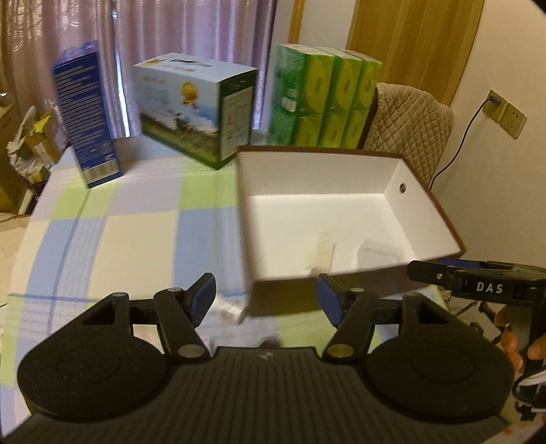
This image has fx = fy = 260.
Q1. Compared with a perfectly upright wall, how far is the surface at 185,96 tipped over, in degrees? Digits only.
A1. 0

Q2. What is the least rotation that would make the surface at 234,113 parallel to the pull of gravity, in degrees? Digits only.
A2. 0

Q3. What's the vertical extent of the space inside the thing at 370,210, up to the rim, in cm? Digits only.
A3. 11.3

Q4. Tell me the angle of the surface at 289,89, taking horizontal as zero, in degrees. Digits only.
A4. 90

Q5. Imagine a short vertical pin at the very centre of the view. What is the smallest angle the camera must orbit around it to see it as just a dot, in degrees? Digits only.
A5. 41

